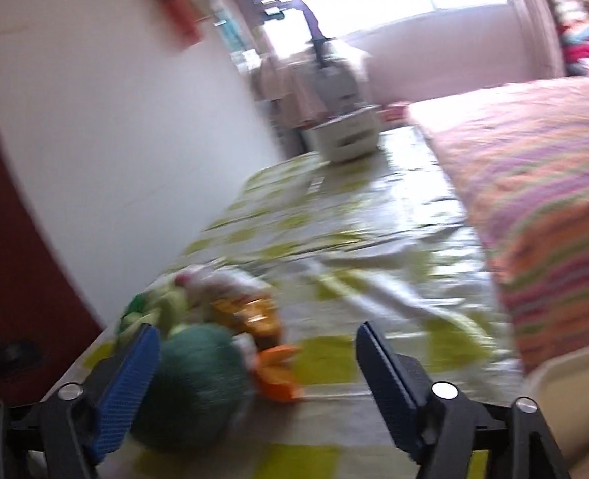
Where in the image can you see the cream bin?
(585, 374)

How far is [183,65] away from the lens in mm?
1114

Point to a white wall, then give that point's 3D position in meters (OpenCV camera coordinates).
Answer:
(112, 119), at (-0.520, -0.357, 0.750)

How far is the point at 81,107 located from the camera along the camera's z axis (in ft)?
2.124

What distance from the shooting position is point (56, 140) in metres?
0.568

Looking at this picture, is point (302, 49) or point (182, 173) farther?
point (302, 49)

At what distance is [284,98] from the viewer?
1826mm

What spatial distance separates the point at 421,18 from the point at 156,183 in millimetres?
2609

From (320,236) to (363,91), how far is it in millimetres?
1980

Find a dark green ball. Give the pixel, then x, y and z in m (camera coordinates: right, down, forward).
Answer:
(194, 394), at (-0.059, 0.094, 0.164)

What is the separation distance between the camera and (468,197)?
46.3 centimetres

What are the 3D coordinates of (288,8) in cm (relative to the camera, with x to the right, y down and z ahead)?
(0.7, -148.8, 160.9)

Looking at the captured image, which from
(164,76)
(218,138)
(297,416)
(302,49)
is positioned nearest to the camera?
(297,416)

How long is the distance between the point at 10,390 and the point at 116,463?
0.922 ft

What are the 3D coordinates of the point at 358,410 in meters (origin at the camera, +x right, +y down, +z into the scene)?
(0.048, 0.119, 0.193)

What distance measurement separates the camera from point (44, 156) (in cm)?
53.4

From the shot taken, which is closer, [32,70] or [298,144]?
[32,70]

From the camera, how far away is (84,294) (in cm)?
58.6

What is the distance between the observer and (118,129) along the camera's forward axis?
0.767 metres

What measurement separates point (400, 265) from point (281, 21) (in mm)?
2143
